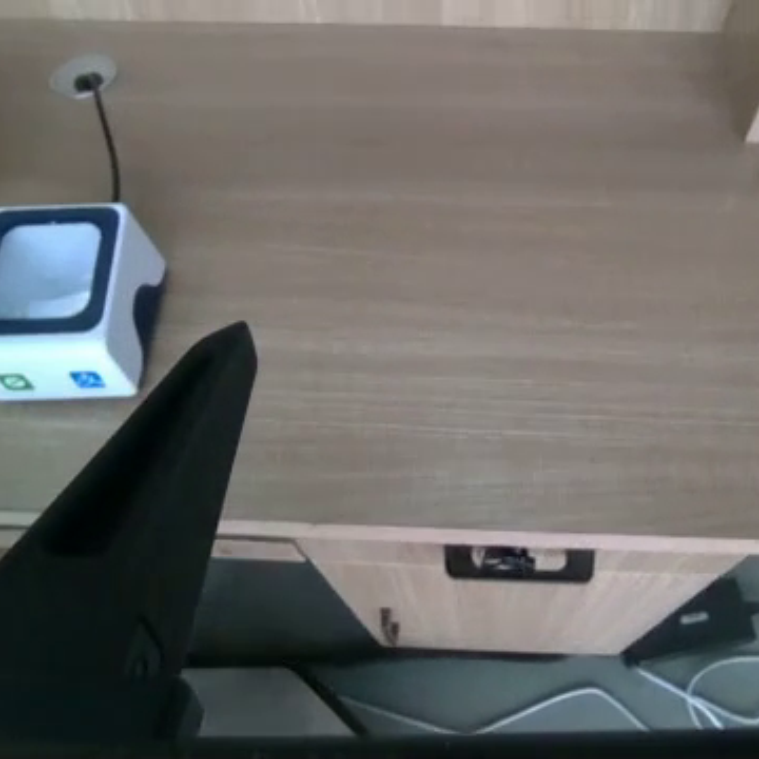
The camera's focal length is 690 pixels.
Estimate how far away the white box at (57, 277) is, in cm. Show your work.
Actual span ≈ 12.1 cm
Opposite edges: (55, 207), (62, 397)
Apparent span = √((62 - 55)² + (397 - 207)²) = 190 px
Depth = focal length · actual span / apparent span = 690 · 12.1 / 190 = 43.9 cm
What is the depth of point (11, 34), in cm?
64.8
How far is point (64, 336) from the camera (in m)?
0.405
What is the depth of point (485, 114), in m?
0.587
